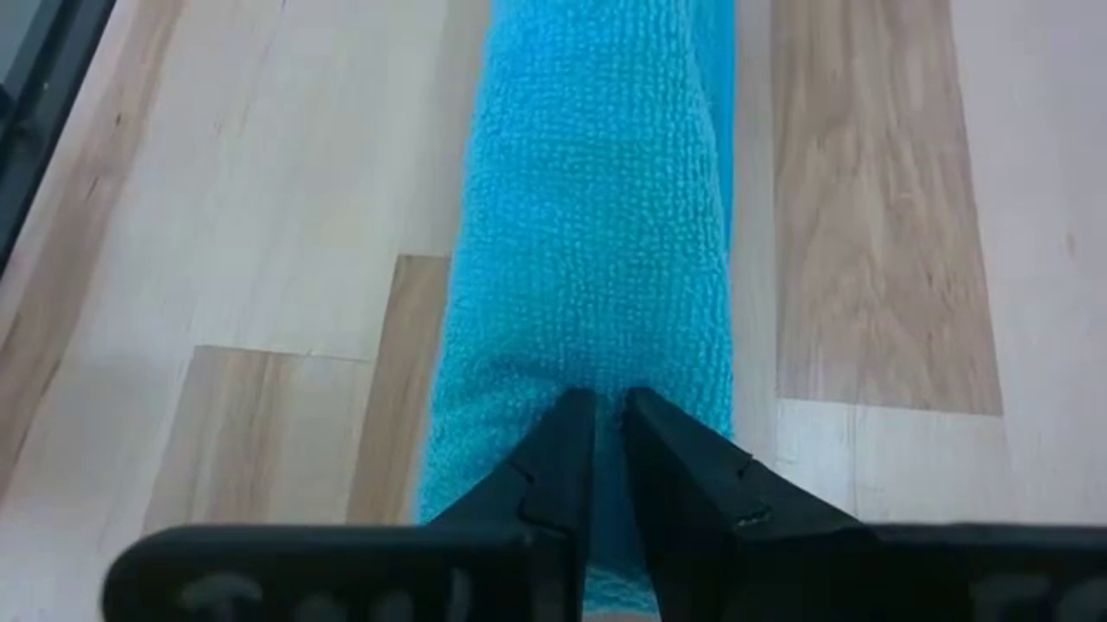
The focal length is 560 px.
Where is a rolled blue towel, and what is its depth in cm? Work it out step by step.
Location: (595, 225)
Edge pixels: (451, 278), (729, 315)
Size in pixels = √((729 − 451)² + (315 − 278)²) = 280 px
Real size ≈ 5.9 cm
Distance = focal length × real size ÷ size in pixels = 560 × 5.9 ÷ 280 = 11.8 cm
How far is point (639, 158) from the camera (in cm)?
12.0
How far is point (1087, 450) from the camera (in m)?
0.12
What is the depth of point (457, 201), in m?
0.14
